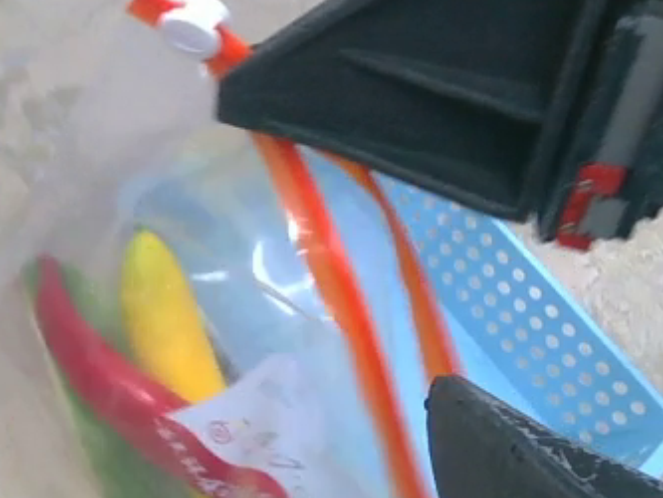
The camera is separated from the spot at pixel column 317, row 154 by 195 millimeters.
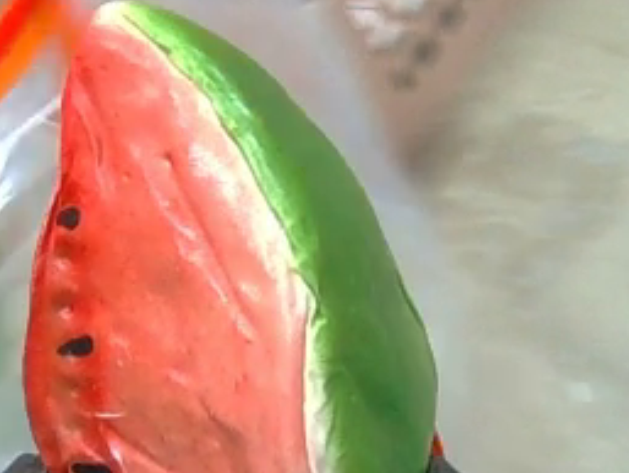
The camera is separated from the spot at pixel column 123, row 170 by 120 millimeters.
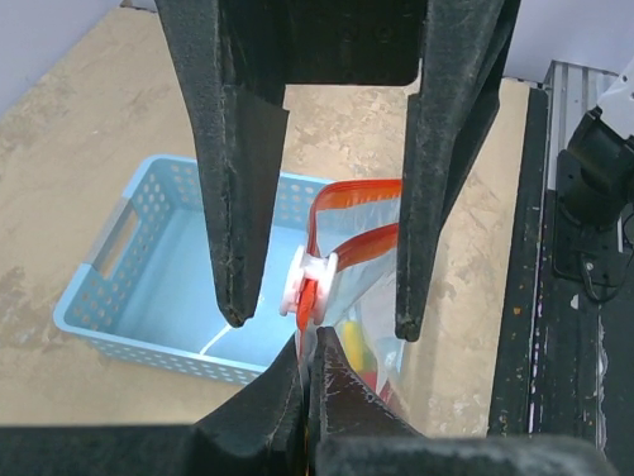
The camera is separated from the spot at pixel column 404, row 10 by 127 millimeters.
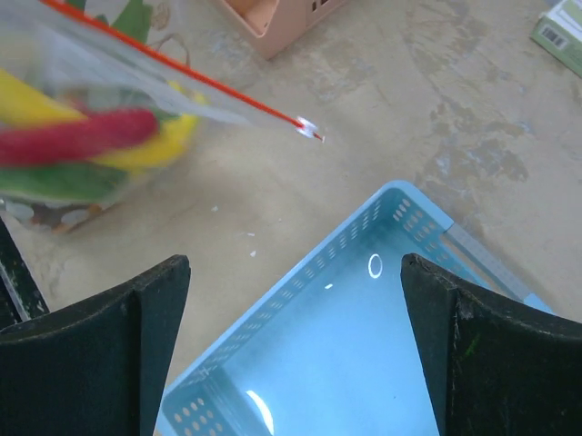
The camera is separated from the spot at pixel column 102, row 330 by 83 millimeters.
